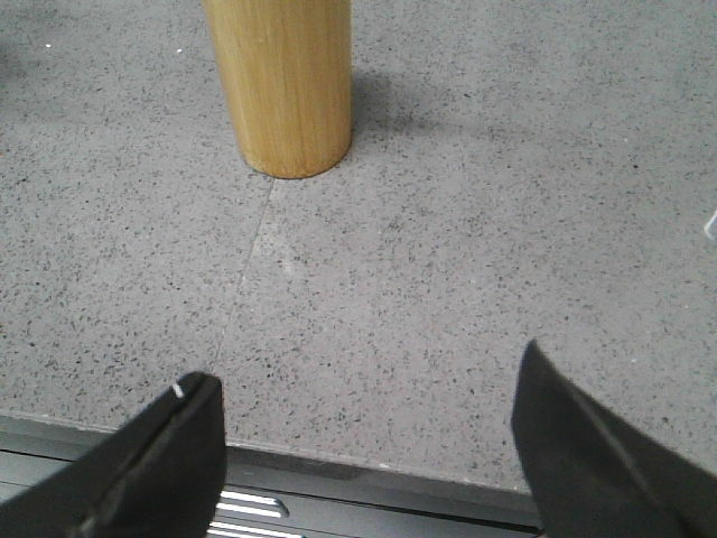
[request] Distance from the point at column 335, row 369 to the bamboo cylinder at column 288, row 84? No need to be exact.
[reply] 0.16 meters
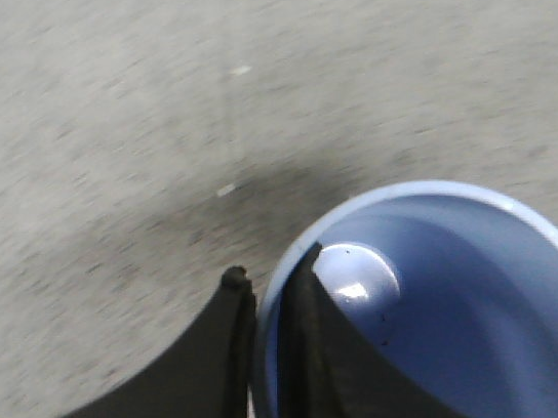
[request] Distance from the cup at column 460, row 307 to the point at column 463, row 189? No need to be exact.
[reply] 0.05 meters
